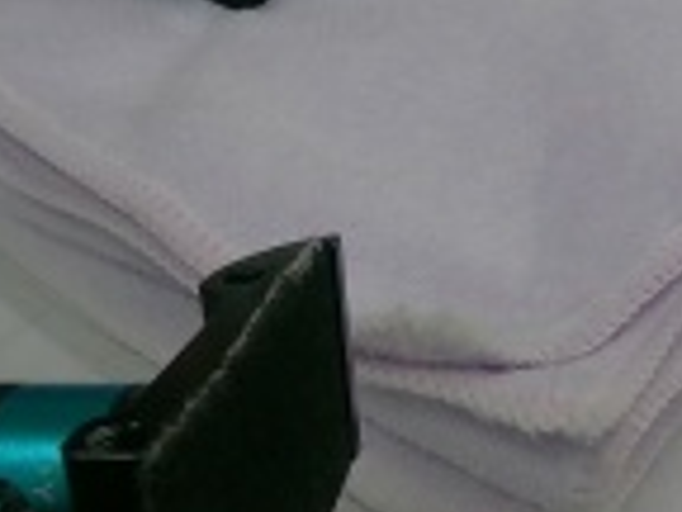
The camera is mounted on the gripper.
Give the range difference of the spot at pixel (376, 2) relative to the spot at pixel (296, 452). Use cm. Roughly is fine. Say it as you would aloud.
Fifteen centimetres
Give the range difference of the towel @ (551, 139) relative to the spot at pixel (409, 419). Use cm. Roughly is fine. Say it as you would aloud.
Four centimetres
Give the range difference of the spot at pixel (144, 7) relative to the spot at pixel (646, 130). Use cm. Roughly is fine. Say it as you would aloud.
Six centimetres
